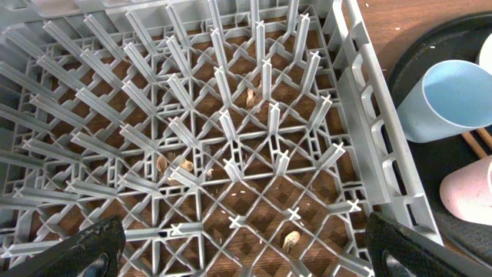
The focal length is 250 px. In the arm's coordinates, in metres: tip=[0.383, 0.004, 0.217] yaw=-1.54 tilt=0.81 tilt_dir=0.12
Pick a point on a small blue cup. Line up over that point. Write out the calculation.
Small blue cup: at (444, 108)
Where the gripper would land: (261, 229)
Error right in the image ≈ 0.224 m
Error up in the image ≈ 0.140 m
Image right, in the arm's axes = (cos(yaw), sin(yaw)) = (cos(-1.54), sin(-1.54)) = (0.031, -1.000)
Image up, in the arm's axes = (-sin(yaw), cos(yaw)) = (1.000, 0.031)
Move = error right * image right + error up * image up = 0.224 * (0.031, -1.000) + 0.140 * (1.000, 0.031) = (0.147, -0.220) m
New position = tip + move = (0.383, 0.004) + (0.147, -0.220) = (0.530, -0.216) m
Distance to move = sqrt(0.147^2 + (-0.220)^2) = 0.265 m
Lined up to begin with (within 0.02 m)? 0.265 >= 0.02, so no
